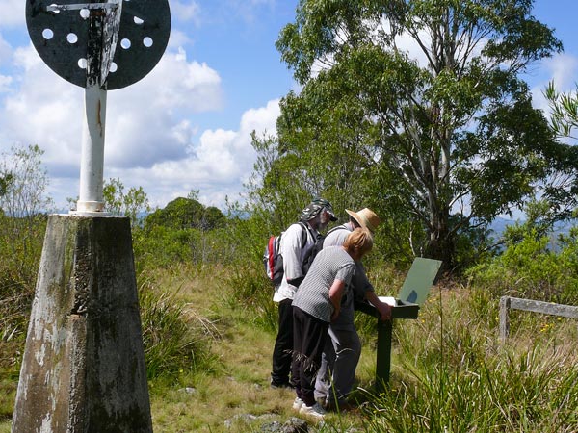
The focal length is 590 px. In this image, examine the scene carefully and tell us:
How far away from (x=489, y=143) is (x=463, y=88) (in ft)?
9.12

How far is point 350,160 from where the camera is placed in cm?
1015

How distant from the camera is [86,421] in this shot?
285cm

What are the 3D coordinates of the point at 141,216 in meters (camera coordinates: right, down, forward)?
(-2.13, 0.01, 8.50)

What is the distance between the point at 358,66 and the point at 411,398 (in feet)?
41.0

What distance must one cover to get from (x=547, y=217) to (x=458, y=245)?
254 cm

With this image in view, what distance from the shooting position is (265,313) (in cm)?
740

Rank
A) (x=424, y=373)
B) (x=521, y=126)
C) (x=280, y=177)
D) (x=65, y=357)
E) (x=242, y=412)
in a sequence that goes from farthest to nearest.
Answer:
(x=521, y=126), (x=280, y=177), (x=242, y=412), (x=424, y=373), (x=65, y=357)

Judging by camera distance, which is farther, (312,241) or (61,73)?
(312,241)

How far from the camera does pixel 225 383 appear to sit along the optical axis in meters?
5.53

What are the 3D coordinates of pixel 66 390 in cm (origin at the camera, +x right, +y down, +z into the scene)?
(-107, 84, 285)

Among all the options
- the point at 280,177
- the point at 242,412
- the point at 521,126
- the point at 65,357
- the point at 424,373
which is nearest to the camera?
the point at 65,357

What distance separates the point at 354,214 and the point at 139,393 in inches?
96.0

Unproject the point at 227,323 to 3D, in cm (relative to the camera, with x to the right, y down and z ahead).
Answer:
(-78, 138, 754)

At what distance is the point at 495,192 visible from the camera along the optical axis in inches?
634

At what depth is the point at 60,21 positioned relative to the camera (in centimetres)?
296

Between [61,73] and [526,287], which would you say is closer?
[61,73]

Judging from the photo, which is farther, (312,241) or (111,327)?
(312,241)

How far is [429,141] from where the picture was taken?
16.5 metres

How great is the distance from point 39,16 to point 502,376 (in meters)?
3.31

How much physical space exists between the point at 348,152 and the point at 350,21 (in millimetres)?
7582

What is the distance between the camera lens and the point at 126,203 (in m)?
8.17

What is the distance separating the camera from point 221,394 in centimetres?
526
